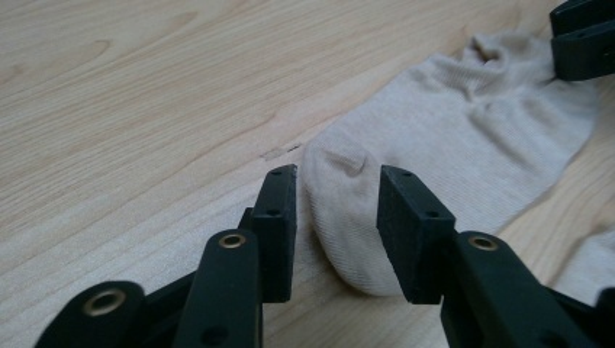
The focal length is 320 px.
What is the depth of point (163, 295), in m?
0.064
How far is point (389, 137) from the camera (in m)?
0.144
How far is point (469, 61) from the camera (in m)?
0.172
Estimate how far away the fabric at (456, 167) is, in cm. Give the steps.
Real span ≈ 8.5 cm
Edges: (392, 81), (500, 227)
Apparent span = √((500 - 392)² + (227 - 81)²) = 182 px
Depth = focal length · real span / apparent span = 320 · 8.5 / 182 = 14.9 cm
